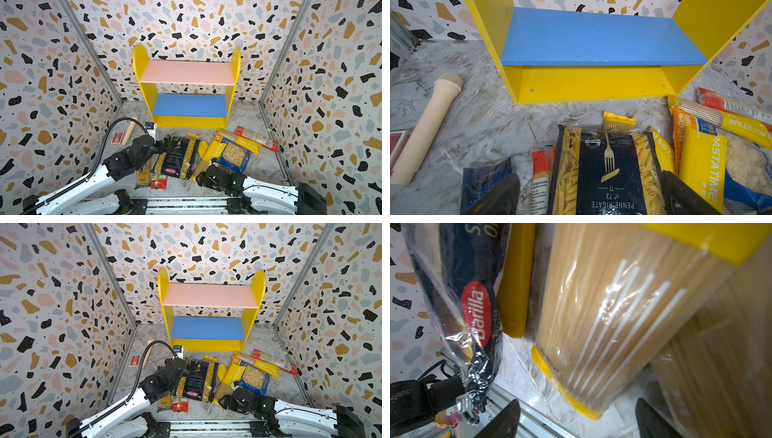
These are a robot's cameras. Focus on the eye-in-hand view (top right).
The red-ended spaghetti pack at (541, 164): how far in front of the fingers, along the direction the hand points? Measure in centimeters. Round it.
13 cm
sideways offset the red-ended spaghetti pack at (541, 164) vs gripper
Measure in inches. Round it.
left 3 in
